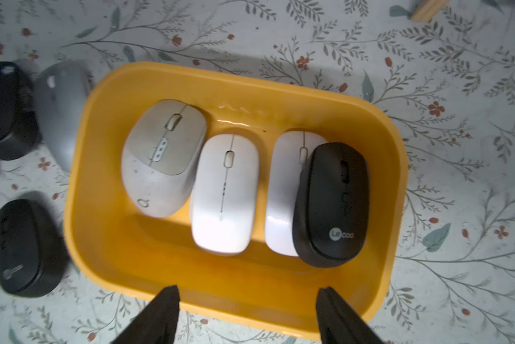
**Question:** I'd like to know the width of the black mice at pixel 331,208.
**Answer:** Approx. 5.9 centimetres

**Question:** which is nearer, the rounded white plastic mouse at pixel 295,146 or the black mice at pixel 331,208
**Answer:** The black mice

**Question:** For this image, determine the depth of the silver mouse at pixel 62,86.
**Answer:** Approx. 21.1 centimetres

